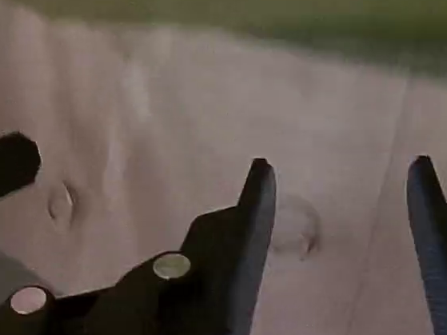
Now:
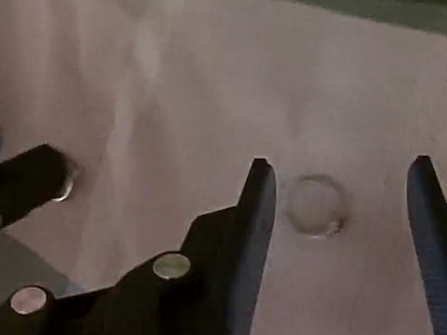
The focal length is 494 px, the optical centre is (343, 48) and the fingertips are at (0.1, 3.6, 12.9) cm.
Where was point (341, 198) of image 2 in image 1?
[315, 221]
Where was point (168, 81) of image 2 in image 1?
[157, 119]
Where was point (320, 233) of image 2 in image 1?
[295, 252]
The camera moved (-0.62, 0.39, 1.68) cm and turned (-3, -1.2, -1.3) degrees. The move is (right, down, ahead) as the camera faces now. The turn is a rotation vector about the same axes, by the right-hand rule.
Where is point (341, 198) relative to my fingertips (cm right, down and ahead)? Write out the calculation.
Match in image 1: (315, 221)
Lens distortion: small
Without the rotation = (315, 221) rotated by (3, 1.2, 1.3) degrees = (322, 192)
Parallax in x = 322 - 341 = -19 px
Pixels from centre = 322 - 343 = -21 px
Depth = (focal length * move right - pixels from centre * move ahead) / parallax = (494 * (-0.62) - (-21) * 1.68) / (-19) = (-306.28 - (-35.28)) / (-19) = -271 / (-19) = 14.3 cm
Right of the camera ≈ 0.0 cm
Down from the camera ≈ 4.5 cm
Offset = (right, down, depth) - fingertips = (0.0, 4.5, 14.3) - (0.1, 3.6, 12.9) = (-0.1, 0.9, 1.4) cm
Would closing now pinch that exact spot? maybe
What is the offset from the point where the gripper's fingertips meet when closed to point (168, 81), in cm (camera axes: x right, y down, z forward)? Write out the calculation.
Match in image 1: (157, 119)
Lens distortion: too large to triangulate
Depth ≈ 16.6 cm
Right of the camera ≈ -6.2 cm
Down from the camera ≈ 1.2 cm
Offset = (right, down, depth) - fingertips = (-6.2, 1.2, 16.6) - (0.1, 3.6, 12.9) = (-6.3, -2.4, 3.7) cm
Would closing now pinch that exact spot? no
